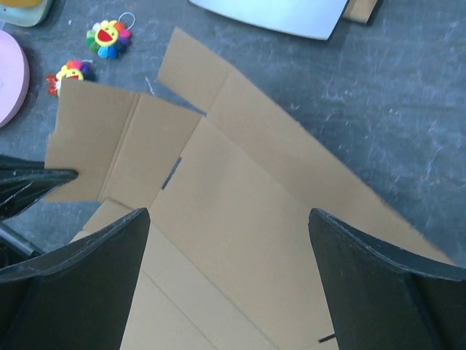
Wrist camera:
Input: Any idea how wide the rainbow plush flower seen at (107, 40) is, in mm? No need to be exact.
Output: 69 mm
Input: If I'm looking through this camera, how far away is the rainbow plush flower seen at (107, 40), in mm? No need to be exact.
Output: 460 mm
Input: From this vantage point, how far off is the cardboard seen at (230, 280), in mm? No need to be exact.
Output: 376 mm
